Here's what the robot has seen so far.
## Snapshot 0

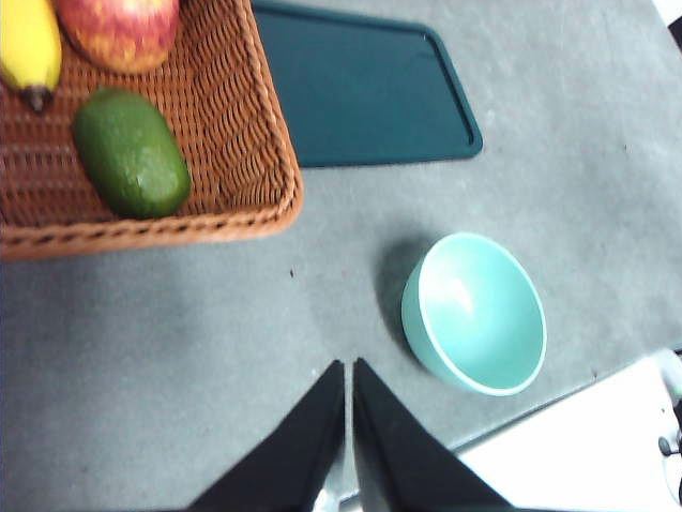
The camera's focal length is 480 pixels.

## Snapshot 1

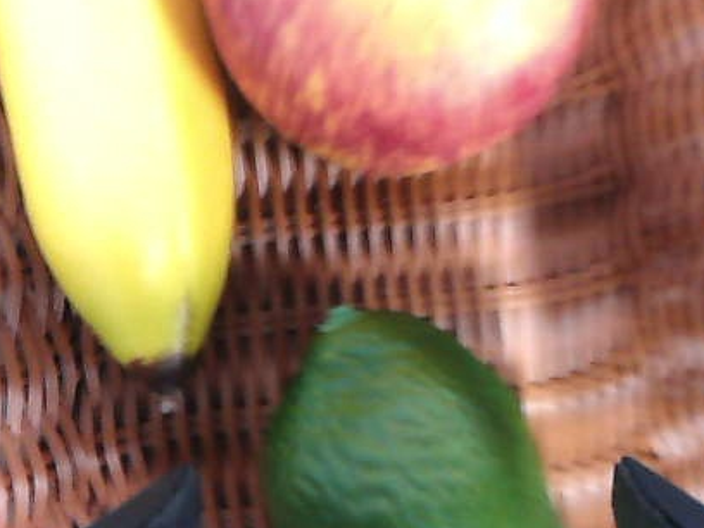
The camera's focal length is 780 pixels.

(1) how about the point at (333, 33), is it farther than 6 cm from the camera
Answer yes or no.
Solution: yes
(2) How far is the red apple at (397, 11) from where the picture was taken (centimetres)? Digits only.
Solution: 12.0
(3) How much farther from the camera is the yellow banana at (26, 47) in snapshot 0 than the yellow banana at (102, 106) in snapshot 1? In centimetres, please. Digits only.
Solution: 12.6
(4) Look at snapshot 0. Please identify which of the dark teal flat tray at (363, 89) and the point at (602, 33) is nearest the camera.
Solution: dark teal flat tray at (363, 89)
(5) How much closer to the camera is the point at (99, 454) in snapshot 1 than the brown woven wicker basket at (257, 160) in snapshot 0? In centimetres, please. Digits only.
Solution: 13.9
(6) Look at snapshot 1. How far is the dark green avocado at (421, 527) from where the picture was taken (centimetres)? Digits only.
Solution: 12.8
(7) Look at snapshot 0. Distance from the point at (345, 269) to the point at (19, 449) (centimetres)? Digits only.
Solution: 22.6
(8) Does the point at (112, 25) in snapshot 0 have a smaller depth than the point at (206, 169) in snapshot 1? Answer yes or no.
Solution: no
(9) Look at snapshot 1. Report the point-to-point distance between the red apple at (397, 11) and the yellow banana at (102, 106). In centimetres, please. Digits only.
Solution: 5.7
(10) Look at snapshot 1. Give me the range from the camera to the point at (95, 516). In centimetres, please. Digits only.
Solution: 18.1
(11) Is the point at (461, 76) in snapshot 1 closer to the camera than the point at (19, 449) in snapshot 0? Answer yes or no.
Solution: yes
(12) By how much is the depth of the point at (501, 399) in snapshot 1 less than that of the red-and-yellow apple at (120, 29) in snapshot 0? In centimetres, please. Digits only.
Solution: 14.5
